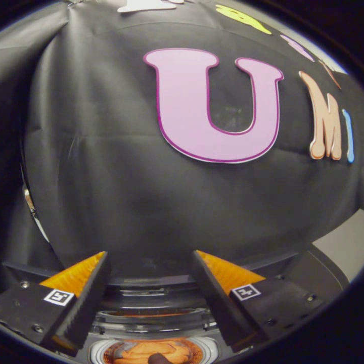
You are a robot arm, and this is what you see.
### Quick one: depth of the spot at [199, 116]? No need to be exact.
31 cm

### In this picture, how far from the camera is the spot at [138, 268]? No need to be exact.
39 cm

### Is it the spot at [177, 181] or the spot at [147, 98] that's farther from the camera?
The spot at [177, 181]

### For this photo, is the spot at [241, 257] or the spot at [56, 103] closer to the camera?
The spot at [56, 103]

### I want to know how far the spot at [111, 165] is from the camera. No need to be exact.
31 cm

